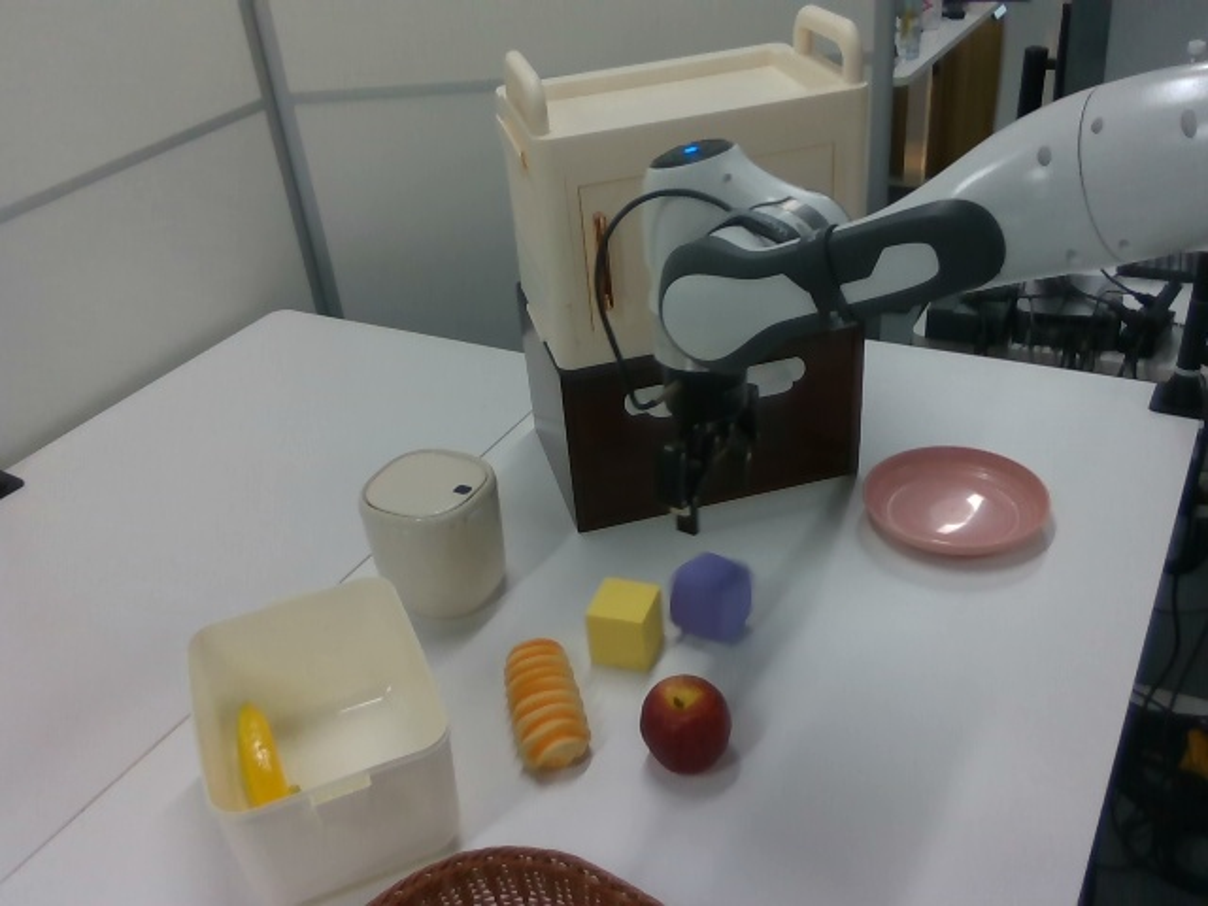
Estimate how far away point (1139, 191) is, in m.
0.652
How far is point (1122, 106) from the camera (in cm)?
65.9
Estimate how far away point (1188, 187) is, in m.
0.637
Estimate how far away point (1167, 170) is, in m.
0.639
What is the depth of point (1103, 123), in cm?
66.3
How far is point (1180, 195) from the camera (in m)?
0.641
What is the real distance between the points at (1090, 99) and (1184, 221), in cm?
9.3
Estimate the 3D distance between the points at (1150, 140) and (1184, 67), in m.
0.054
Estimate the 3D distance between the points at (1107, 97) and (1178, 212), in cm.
8.1
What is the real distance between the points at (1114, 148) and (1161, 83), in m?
0.043
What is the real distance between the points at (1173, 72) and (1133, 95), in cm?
2.4
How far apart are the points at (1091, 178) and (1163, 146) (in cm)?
4.1
